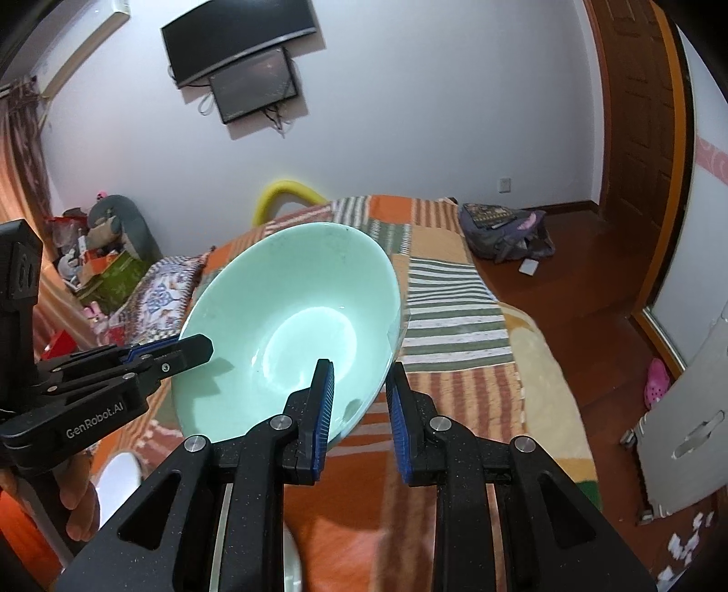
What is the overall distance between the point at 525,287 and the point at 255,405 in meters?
1.333

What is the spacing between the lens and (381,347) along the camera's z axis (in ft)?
0.469

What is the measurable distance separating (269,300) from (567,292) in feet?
4.551

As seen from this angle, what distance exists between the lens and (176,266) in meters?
0.795

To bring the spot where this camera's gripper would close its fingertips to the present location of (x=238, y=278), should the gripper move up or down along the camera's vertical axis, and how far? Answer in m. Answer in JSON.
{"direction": "up", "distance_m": 0.053}

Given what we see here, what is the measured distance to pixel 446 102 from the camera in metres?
1.119

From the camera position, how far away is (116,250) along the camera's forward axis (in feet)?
3.955

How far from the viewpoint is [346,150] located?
1273 mm

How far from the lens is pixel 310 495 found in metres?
0.223

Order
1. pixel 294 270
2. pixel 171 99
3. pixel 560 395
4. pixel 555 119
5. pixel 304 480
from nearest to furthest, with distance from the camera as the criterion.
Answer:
pixel 304 480, pixel 294 270, pixel 560 395, pixel 171 99, pixel 555 119

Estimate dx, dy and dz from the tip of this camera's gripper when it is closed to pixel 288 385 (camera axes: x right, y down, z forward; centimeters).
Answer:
(-4.2, 1.4, 3.4)

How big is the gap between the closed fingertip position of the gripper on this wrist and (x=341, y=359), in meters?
0.031

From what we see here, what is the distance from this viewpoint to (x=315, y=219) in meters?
0.720

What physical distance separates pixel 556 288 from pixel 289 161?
1470 mm

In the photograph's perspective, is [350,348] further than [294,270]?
No

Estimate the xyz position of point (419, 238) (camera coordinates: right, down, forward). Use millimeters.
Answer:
(136, -139, 590)

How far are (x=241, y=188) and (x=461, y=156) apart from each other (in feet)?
3.974

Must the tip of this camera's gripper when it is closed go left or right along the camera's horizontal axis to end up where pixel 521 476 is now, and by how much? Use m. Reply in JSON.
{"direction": "right", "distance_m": 0.041}

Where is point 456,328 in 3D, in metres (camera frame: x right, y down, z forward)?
(0.127, 0.033, 0.340)

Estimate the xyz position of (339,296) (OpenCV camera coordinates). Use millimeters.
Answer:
(-10, -4, 173)

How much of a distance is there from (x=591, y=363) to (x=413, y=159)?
4.207 ft

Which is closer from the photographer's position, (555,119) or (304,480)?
(304,480)

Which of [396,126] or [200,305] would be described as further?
[396,126]

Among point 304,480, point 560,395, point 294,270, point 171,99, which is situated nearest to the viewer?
point 304,480

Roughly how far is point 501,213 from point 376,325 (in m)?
1.385

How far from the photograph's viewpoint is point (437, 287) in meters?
0.447

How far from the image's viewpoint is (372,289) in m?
0.154
